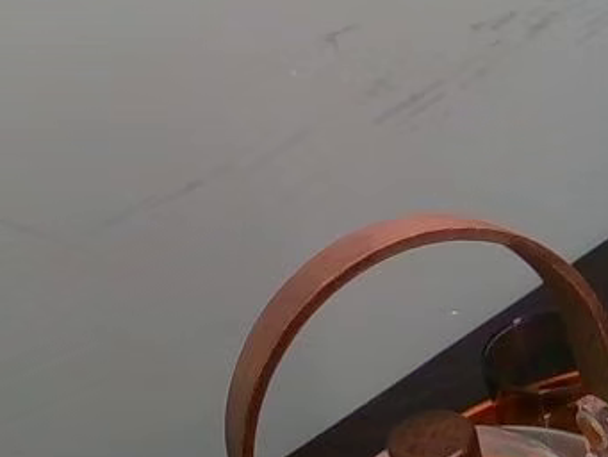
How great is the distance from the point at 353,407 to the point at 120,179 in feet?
0.631

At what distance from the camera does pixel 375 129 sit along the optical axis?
0.418 m

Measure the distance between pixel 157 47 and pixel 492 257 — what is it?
237 mm

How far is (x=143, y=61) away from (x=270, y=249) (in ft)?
0.418

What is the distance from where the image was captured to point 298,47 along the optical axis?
1.285 feet

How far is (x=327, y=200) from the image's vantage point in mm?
417

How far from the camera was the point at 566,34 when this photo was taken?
44.7 centimetres

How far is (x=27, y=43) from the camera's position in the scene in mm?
346

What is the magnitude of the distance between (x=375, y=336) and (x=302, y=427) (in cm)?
6.8

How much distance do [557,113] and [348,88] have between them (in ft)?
0.460

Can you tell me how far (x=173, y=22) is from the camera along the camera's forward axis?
1.202 ft

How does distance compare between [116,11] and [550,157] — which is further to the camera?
[550,157]

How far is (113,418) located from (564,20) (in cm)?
36.0

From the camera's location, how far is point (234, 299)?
409 millimetres

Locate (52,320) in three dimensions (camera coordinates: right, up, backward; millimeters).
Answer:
(-138, -51, -380)

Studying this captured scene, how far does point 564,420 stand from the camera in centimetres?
31.9

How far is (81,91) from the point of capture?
0.360 m

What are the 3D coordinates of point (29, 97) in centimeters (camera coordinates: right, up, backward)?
(-14.2, 6.8, -35.2)

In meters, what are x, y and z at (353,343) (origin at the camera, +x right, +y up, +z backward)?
(0.028, -0.067, -0.423)
